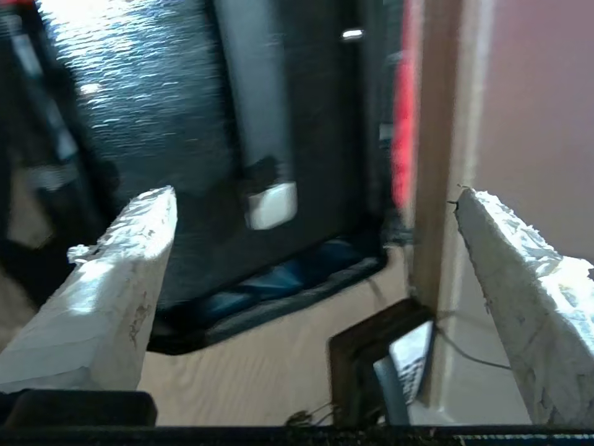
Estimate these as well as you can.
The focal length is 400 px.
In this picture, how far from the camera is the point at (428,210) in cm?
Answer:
54.4
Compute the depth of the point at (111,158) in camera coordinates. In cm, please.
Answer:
19.2
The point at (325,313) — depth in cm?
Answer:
56.1
